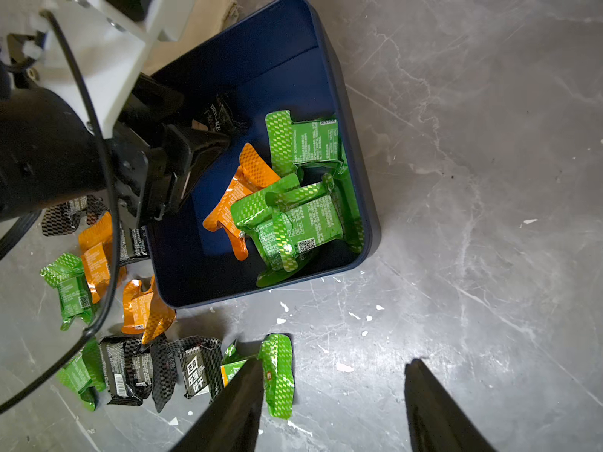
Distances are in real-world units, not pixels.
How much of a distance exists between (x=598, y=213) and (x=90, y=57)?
32.8 cm

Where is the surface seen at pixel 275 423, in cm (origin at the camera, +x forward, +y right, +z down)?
(25.4, -2.4, 18.2)

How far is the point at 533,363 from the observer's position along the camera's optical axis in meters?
0.172

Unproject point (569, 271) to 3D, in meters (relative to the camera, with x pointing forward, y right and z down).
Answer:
(0.163, 0.192, 0.031)

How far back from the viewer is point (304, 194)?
21.2cm

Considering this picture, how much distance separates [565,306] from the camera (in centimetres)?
16.4

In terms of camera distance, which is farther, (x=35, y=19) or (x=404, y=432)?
(x=404, y=432)

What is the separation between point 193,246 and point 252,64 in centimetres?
17.4

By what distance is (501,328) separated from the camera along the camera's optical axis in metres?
0.180

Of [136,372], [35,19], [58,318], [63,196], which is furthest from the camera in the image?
[58,318]

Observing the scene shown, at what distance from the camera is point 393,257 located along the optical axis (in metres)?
0.210

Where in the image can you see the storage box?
(346, 117)

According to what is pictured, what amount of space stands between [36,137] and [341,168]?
0.186m

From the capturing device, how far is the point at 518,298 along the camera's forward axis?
17.5cm

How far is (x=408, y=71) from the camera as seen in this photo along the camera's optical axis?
20.6cm

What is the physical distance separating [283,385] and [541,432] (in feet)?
0.678

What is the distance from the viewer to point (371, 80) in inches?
8.57

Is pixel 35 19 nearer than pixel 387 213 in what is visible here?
Yes
